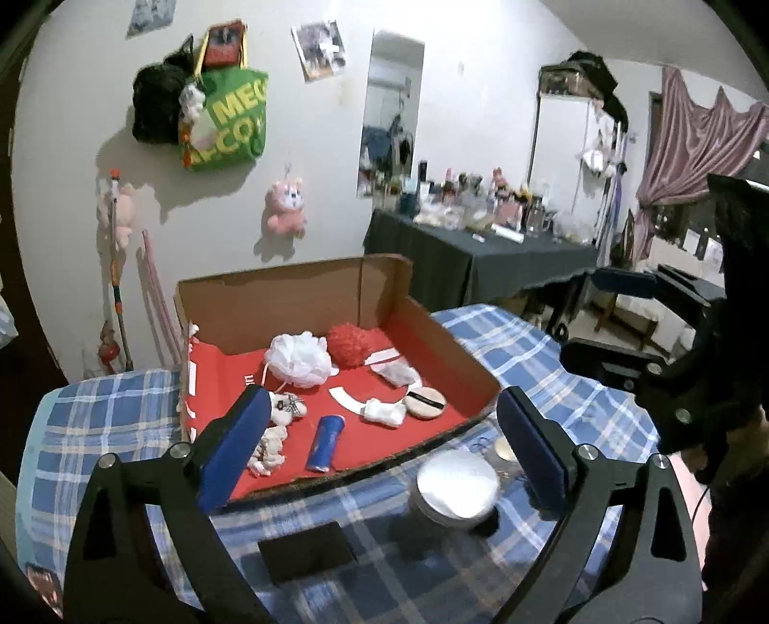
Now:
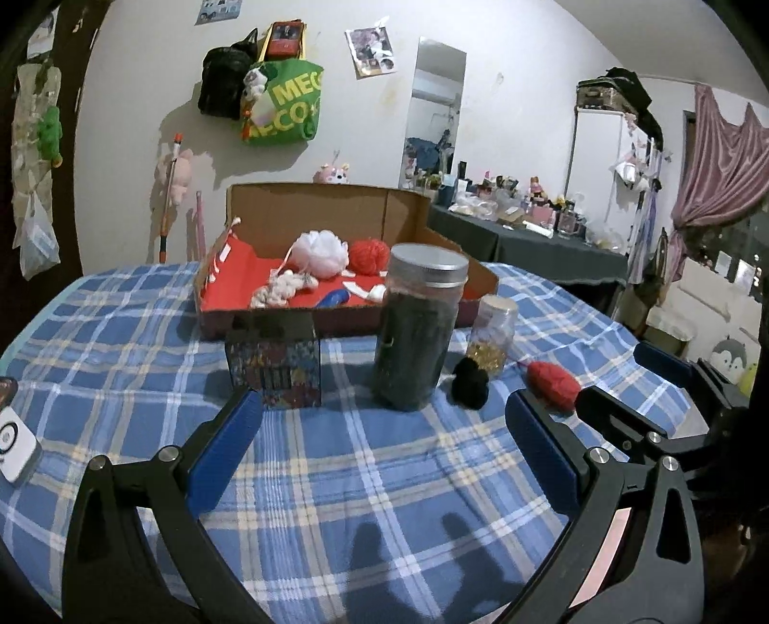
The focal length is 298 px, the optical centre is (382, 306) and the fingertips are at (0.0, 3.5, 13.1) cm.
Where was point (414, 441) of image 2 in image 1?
[443, 583]
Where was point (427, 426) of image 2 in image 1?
[450, 565]
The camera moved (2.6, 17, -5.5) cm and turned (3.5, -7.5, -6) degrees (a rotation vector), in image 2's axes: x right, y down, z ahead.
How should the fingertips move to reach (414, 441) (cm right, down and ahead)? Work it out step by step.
Match in image 1: (443, 583)
Lens distortion: too large to triangulate
Depth by eye ≈ 20.9 cm
Right of the camera ≈ 2.5 cm
Down from the camera ≈ 10.3 cm
From the fingertips = (right, down, depth) - fingertips = (2.5, 10.3, 20.9) - (0.0, 3.5, 13.1) = (2.5, 6.8, 7.8) cm
Between the fingers? no
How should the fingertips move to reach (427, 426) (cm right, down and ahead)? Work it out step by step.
Match in image 1: (450, 565)
Lens distortion: too large to triangulate
Depth by eye ≈ 22.5 cm
Right of the camera ≈ 3.7 cm
Down from the camera ≈ 9.7 cm
From the fingertips = (right, down, depth) - fingertips = (3.7, 9.7, 22.5) - (0.0, 3.5, 13.1) = (3.7, 6.2, 9.4) cm
Between the fingers? no
